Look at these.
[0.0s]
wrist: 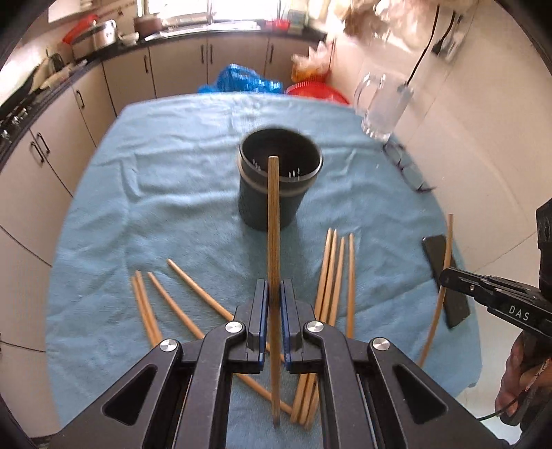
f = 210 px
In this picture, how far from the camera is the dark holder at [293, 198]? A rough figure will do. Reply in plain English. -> Approximately 21 centimeters.
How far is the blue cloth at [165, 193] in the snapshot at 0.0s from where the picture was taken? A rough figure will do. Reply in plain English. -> It's 27 centimeters away.
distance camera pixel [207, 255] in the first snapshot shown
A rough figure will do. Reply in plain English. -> 23 centimeters, roughly.
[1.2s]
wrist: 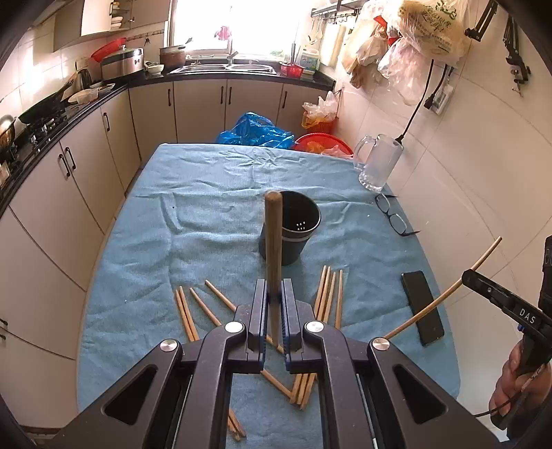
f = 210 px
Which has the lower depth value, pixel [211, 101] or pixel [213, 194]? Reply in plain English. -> That would be pixel [213, 194].
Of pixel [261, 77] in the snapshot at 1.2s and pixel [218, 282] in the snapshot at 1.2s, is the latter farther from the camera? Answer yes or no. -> No
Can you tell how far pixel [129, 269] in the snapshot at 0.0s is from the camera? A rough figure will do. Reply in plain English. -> Estimated at 21 centimeters.
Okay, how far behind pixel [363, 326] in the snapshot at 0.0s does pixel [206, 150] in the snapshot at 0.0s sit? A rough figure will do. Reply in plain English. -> Approximately 10 centimeters.
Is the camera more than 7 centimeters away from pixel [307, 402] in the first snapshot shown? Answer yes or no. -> Yes
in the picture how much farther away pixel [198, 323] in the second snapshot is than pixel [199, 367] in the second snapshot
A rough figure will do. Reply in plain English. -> by 22 centimeters
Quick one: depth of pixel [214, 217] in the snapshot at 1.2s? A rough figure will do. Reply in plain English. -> 40 centimeters.
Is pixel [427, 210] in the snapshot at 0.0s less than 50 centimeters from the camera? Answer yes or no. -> Yes
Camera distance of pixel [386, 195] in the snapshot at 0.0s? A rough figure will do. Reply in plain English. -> Looks like 33 centimeters.
